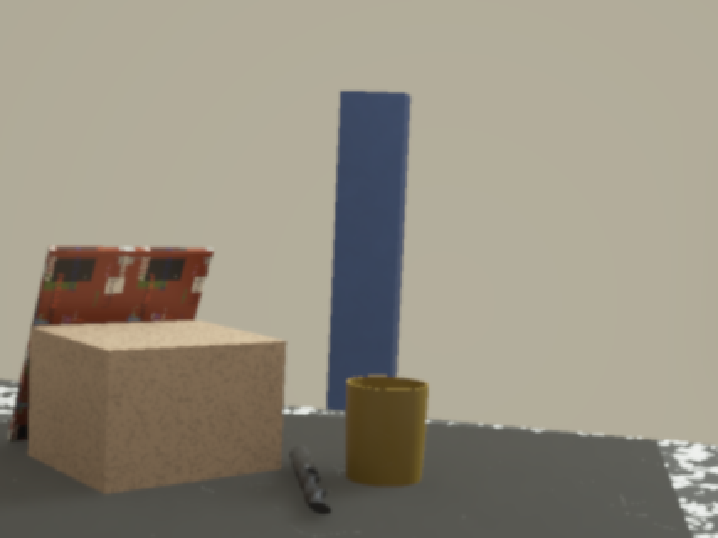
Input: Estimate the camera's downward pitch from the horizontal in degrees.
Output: 4
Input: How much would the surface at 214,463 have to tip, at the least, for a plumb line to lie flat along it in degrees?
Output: 0
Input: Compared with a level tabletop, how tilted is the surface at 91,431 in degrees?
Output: 90
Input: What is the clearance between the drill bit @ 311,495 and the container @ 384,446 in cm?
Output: 1.5
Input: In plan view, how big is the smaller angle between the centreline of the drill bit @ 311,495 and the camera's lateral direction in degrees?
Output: 82
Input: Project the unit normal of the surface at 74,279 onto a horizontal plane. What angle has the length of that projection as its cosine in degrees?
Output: 25
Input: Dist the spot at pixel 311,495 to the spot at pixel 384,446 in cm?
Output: 5.5
